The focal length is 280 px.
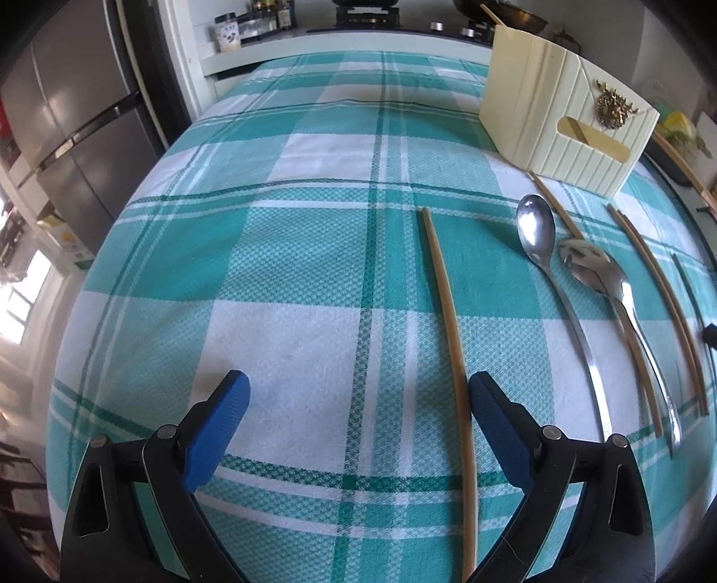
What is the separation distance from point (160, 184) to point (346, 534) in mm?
296

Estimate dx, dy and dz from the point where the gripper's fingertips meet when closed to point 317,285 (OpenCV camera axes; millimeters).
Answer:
(-19, -40, 8)

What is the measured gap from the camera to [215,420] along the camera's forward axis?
0.258 feet

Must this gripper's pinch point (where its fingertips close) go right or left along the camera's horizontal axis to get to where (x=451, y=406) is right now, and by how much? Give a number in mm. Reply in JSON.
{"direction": "right", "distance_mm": 41}

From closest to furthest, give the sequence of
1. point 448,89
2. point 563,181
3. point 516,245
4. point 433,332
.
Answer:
1. point 433,332
2. point 516,245
3. point 563,181
4. point 448,89

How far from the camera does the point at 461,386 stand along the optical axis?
111 millimetres

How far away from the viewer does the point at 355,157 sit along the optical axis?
197 millimetres

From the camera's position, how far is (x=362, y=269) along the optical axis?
14.3 cm

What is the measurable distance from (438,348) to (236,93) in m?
0.467

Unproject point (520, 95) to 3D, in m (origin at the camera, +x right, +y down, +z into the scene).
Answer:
(0.134, -0.164, 0.150)

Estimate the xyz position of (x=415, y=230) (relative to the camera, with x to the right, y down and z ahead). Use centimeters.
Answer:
(3.5, -3.9, 15.7)

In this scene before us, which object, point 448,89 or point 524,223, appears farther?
point 448,89

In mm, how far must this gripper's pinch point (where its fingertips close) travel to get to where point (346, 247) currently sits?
65

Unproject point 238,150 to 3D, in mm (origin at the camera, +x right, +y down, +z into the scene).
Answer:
(-109, -135, 214)

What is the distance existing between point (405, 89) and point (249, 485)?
42.6 cm

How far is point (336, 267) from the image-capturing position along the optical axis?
14.4 cm

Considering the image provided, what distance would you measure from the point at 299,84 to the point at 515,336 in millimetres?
421

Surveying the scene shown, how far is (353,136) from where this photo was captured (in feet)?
0.706

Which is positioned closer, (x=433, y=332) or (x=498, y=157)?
(x=433, y=332)

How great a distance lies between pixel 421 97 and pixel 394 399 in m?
0.344

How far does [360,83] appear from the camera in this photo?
305 millimetres

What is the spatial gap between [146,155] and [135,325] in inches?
30.04

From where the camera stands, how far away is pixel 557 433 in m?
0.061

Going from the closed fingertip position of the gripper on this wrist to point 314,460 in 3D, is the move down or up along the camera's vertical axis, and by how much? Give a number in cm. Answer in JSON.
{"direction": "down", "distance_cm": 3.1}

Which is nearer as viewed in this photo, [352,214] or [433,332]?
[433,332]

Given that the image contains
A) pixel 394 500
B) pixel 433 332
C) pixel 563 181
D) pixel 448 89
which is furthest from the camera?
pixel 448 89

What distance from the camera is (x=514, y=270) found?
142 millimetres
